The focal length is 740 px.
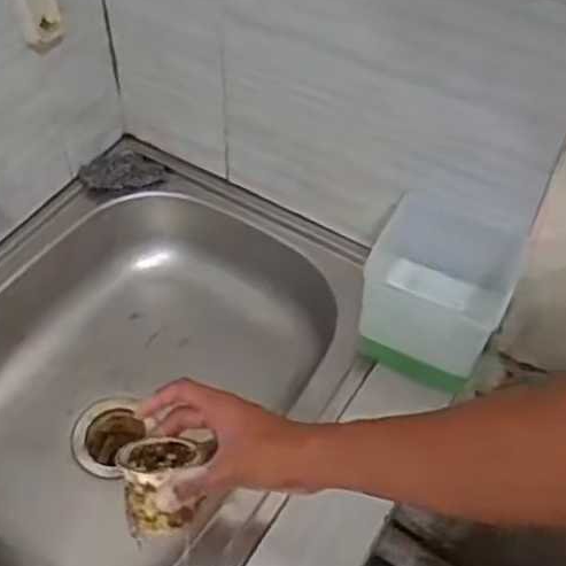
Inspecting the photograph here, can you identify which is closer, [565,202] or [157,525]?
[157,525]

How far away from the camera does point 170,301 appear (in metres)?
1.039

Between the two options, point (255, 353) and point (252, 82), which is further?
point (255, 353)

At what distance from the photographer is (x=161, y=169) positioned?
103.0 centimetres

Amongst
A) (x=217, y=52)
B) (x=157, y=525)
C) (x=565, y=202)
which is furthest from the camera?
(x=217, y=52)

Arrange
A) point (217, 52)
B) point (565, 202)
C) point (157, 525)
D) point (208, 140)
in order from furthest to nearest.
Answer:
1. point (208, 140)
2. point (217, 52)
3. point (565, 202)
4. point (157, 525)

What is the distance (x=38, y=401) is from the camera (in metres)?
0.964

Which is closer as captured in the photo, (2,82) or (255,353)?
(2,82)

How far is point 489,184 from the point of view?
30.96 inches

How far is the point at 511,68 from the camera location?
0.687 m

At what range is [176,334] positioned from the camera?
1.033m

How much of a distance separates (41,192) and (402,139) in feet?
1.570

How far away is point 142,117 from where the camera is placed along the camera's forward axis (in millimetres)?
1007

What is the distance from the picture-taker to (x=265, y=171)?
0.948 metres

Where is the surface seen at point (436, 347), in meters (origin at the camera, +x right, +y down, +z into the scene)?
(0.153, 0.062, 0.780)

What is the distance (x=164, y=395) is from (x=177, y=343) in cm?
36.3

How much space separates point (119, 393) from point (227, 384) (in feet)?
0.478

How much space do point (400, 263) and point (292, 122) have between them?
0.210 m

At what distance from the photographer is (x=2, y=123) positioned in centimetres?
82.9

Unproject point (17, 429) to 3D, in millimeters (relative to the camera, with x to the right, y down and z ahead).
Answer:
(-341, 187, 940)

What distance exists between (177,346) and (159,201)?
20.5 centimetres

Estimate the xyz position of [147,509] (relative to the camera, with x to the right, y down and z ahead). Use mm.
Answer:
(-113, 183, 619)

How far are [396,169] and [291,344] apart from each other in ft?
0.906
